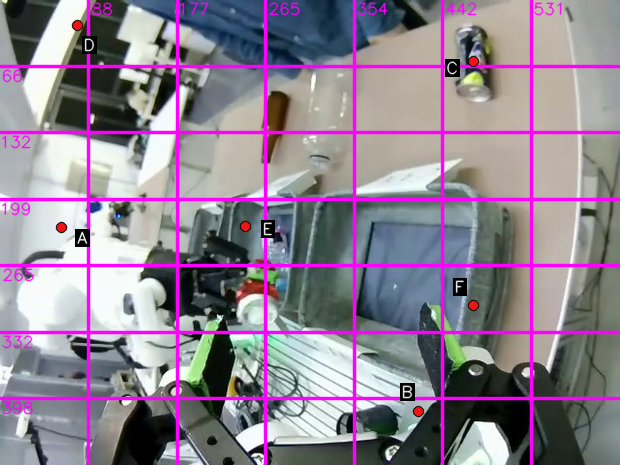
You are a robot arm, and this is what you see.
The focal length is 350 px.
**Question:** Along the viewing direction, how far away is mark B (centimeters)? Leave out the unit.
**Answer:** 60

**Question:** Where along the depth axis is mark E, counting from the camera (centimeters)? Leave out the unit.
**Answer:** 86

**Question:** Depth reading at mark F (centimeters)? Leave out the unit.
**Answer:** 34

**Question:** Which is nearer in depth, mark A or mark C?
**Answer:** mark C

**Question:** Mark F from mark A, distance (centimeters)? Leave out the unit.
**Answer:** 589

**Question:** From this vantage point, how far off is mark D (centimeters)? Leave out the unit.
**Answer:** 387

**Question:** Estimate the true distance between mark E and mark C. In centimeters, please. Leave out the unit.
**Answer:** 63

